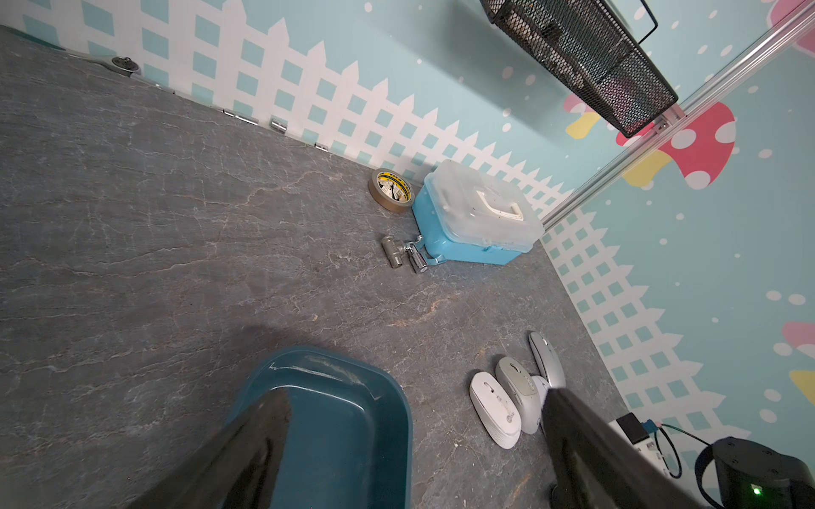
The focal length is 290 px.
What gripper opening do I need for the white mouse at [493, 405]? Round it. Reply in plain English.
5 cm wide.

